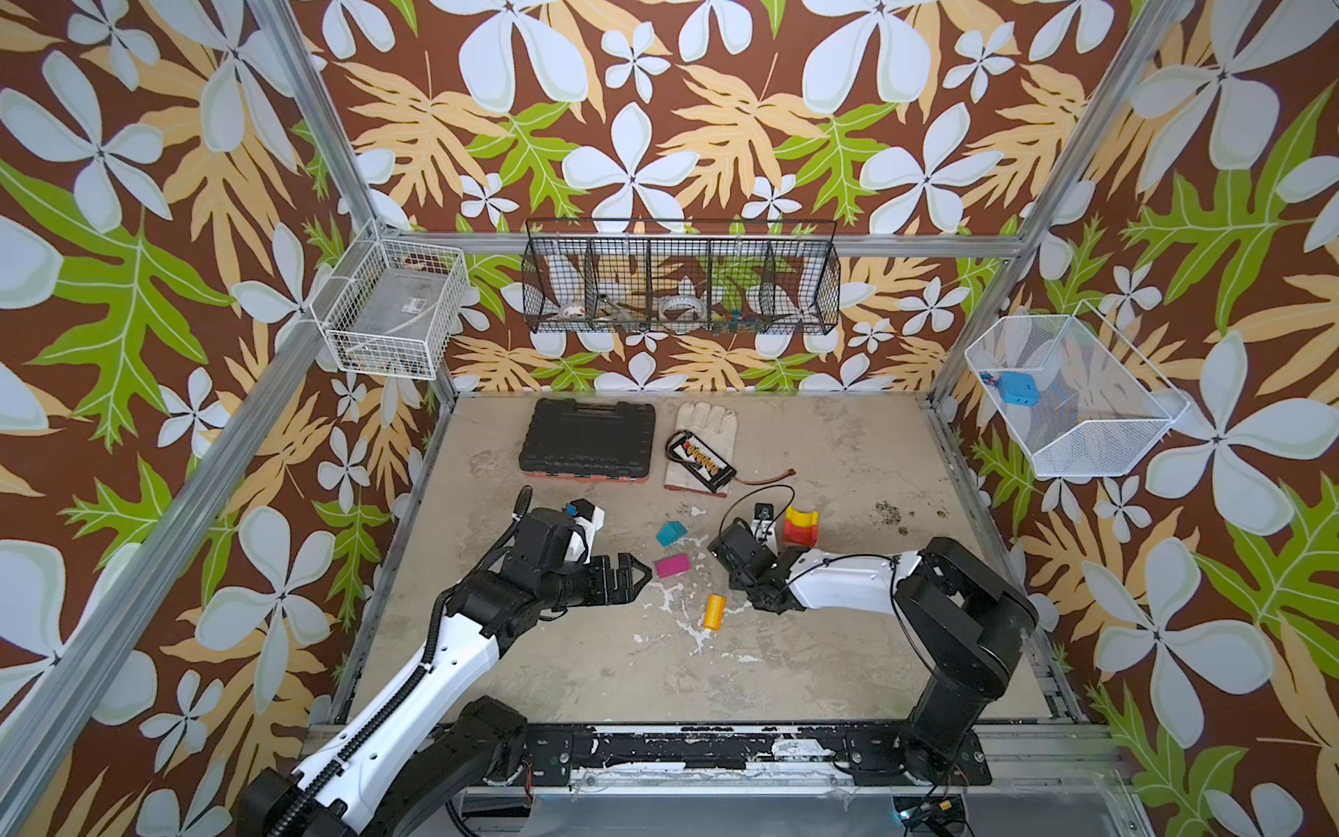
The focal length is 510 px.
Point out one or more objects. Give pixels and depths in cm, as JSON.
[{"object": "orange cylinder wood block", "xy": [713, 615], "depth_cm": 88.2}, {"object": "white work glove", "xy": [715, 425], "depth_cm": 115.3}, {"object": "black base mounting rail", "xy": [721, 754], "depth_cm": 76.5}, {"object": "magenta wood block", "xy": [678, 564], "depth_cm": 96.2}, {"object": "red black cable with plug", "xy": [791, 471], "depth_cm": 108.4}, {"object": "teal wood block", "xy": [667, 535], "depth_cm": 97.7}]
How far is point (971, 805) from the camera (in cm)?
72.2
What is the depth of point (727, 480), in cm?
105.5
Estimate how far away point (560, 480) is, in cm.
106.4
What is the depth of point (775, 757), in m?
0.77
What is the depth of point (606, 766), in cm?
74.7
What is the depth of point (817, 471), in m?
1.09
